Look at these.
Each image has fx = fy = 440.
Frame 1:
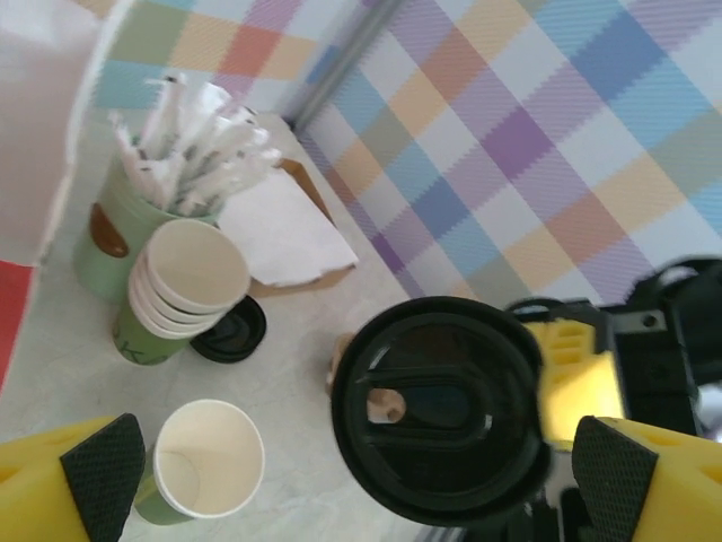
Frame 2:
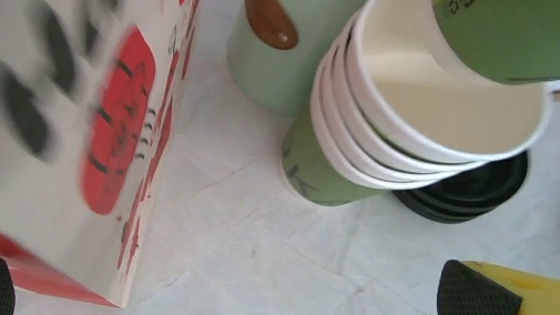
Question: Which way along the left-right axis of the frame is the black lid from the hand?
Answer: right

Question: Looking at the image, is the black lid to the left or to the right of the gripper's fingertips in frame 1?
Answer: left

